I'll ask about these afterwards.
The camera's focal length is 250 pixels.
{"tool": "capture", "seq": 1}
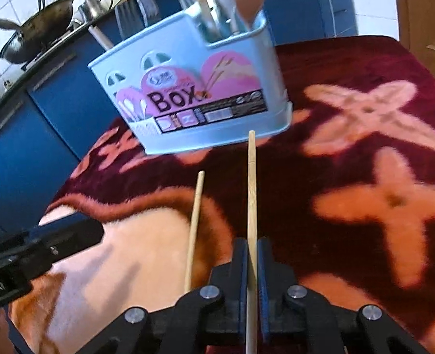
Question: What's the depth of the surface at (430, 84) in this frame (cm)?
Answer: 18.8

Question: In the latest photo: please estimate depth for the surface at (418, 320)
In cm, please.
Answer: 7.5

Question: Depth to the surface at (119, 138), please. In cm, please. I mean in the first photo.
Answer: 39.2

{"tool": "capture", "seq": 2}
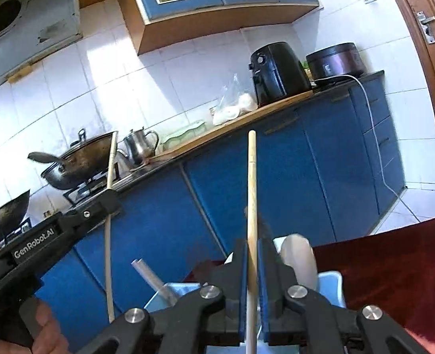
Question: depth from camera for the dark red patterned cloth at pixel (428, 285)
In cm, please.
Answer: 19.8

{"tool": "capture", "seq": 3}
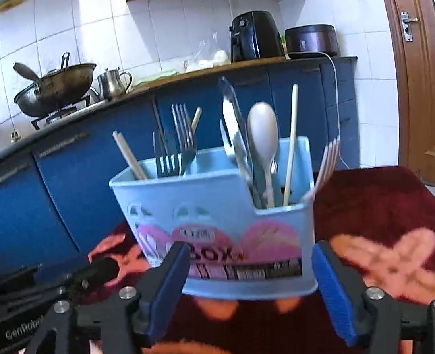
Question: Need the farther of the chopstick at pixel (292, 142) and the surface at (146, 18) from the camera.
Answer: surface at (146, 18)

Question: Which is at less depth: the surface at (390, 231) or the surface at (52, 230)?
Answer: surface at (390, 231)

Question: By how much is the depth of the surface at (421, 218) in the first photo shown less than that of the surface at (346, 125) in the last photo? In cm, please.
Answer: 116.3

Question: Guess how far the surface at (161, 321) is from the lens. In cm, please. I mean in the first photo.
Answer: 6.9

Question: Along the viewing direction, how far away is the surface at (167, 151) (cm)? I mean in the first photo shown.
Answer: 29.2

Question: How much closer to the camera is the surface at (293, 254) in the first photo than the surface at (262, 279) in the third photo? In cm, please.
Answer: 7.6

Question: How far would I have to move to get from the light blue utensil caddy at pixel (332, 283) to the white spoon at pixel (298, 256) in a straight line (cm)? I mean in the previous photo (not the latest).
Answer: 3.4

